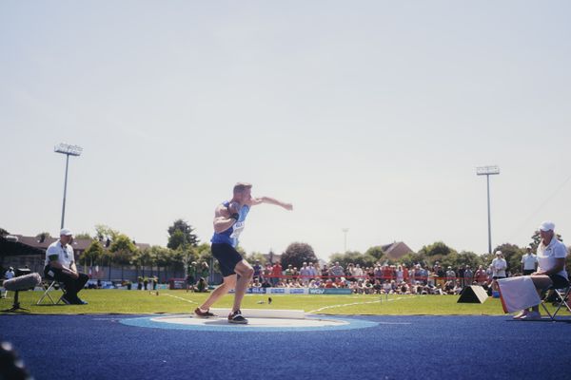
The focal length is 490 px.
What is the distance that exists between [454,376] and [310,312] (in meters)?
7.70

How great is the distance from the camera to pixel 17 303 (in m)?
8.74

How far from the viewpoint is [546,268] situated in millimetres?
8297

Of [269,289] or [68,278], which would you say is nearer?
[68,278]

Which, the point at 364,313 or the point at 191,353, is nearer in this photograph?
the point at 191,353

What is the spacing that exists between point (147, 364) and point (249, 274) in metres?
3.47

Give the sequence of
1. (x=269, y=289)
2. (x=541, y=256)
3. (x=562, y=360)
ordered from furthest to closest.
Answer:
(x=269, y=289) > (x=541, y=256) > (x=562, y=360)

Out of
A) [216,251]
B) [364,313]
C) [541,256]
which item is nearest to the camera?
[216,251]

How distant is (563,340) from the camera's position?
507cm

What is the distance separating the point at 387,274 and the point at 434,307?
56.0 ft

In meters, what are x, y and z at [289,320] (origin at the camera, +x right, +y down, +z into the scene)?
(0.07, 2.00, 7.46)

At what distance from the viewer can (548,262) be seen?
824cm

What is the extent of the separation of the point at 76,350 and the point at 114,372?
1.17 metres

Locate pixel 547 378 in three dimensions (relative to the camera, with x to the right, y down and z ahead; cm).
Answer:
(156, 112, 291)

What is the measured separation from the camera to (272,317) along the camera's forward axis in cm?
782

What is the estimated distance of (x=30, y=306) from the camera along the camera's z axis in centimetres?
1034

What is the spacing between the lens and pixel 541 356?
3.86 meters

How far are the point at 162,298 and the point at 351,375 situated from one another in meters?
15.0

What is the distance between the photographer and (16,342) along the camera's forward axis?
4.24 metres

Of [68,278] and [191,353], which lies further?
[68,278]

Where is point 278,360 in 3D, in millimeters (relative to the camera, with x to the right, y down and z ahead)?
(-51, 1217, 3482)

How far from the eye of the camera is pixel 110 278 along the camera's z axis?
67312 mm

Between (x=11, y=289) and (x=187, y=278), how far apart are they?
66.8ft
